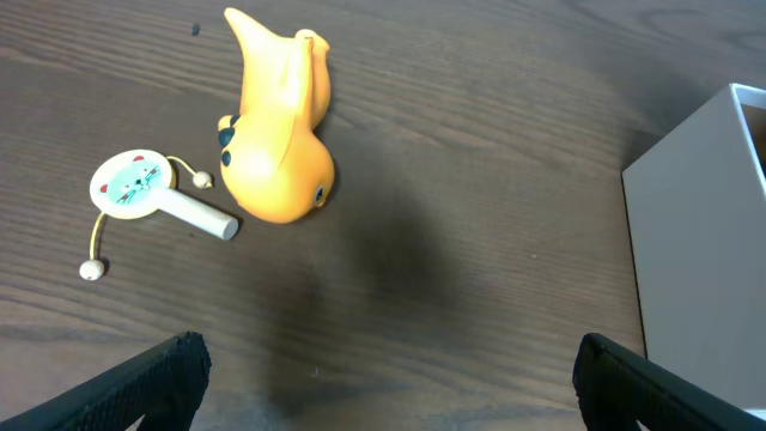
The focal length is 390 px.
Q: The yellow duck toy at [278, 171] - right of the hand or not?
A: No.
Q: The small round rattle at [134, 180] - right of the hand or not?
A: No.
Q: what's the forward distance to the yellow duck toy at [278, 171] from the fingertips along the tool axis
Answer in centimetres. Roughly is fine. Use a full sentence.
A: Only counting the approach direction, the yellow duck toy at [278, 171] is forward of the fingertip plane by 13 centimetres.
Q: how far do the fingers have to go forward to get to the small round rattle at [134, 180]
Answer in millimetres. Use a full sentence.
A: Along where the gripper points, the separation between its tips and the small round rattle at [134, 180] is 168 millimetres.
